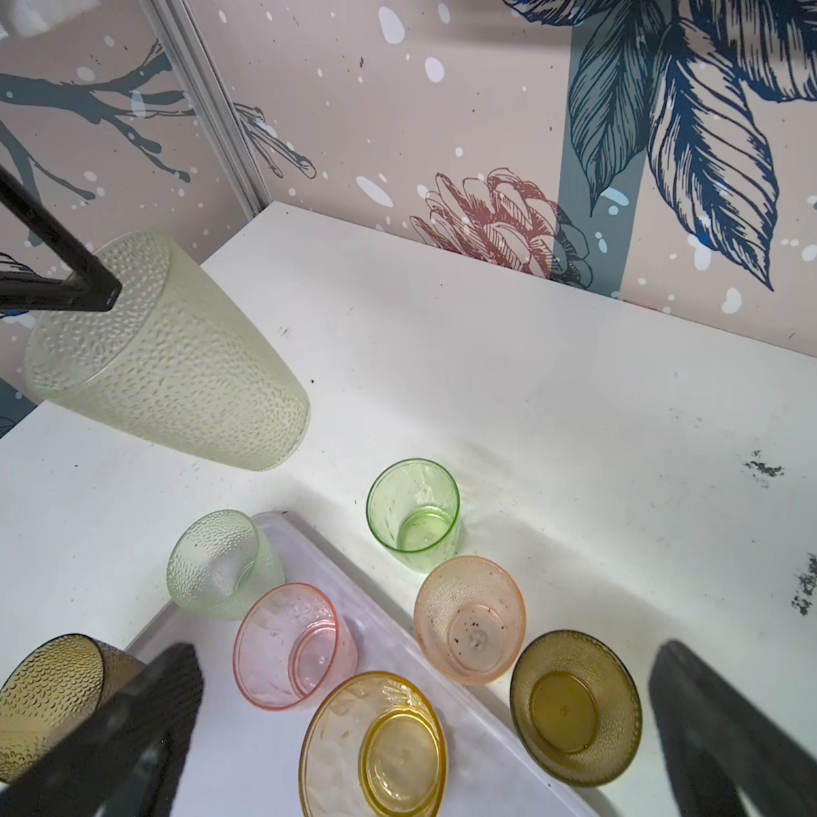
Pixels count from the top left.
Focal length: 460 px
Which sideways direction, as seen in the image, moves the gripper away from the tall frosted whitish tumbler?

Right.

To reach the tall frosted whitish tumbler in this image, which way should the tray at column 239, row 770 go vertically?

Up.

would the tall frosted whitish tumbler travel farther from the camera or closer to it on its way to the tray at column 239, row 770?

Farther.

